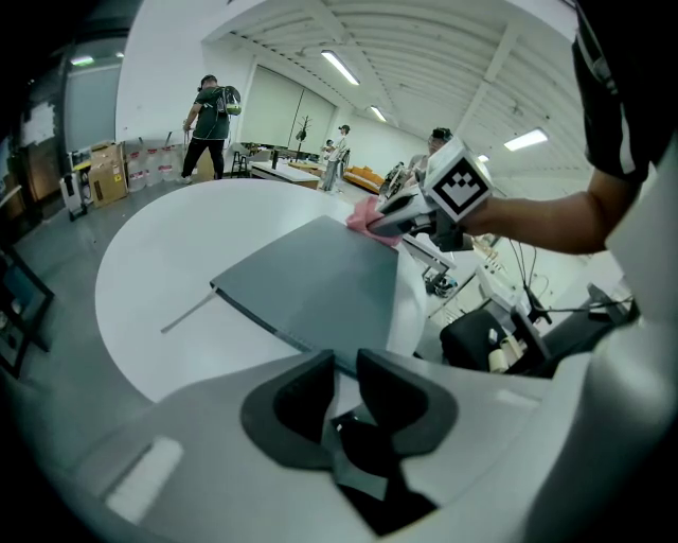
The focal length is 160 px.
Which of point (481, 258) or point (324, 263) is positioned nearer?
point (324, 263)

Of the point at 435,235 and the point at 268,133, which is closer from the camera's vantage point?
the point at 435,235

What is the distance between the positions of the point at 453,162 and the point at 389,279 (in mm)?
161

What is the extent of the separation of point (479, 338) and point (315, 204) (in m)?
0.850

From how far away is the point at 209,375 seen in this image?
0.070 metres

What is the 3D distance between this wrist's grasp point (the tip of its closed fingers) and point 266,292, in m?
0.084

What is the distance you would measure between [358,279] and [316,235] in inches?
3.64

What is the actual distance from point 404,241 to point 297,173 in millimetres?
1225

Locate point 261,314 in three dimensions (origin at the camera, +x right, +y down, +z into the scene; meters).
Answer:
(-0.063, 0.033, 0.110)

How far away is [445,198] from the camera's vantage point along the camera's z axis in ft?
0.533

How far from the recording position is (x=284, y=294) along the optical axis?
0.133 metres

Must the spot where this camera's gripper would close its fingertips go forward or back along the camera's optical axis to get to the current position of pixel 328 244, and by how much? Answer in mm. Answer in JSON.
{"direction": "forward", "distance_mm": 108}

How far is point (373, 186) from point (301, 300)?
6.265 meters

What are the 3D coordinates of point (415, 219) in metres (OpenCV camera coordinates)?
(0.106, -0.077, 0.217)

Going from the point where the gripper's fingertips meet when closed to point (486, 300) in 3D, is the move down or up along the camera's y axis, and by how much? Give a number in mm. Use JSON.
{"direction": "down", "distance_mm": 183}

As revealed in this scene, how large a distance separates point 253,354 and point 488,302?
1528 millimetres

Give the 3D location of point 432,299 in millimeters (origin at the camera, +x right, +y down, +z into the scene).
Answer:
(1330, 429, 2196)

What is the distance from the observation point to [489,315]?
2.478ft

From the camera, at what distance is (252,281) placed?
0.425 feet

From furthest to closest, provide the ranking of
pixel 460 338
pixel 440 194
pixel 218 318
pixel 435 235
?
pixel 460 338 > pixel 435 235 > pixel 440 194 > pixel 218 318

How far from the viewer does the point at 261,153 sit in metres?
2.223

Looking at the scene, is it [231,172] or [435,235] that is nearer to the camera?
[435,235]

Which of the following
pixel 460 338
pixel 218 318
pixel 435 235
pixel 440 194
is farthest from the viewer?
pixel 460 338

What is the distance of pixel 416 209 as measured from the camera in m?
0.211

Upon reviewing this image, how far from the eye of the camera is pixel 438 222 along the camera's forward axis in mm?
200

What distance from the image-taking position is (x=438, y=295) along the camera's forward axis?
2325mm

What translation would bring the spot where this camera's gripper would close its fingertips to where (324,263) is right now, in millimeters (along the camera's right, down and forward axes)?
(-30, -62, 74)
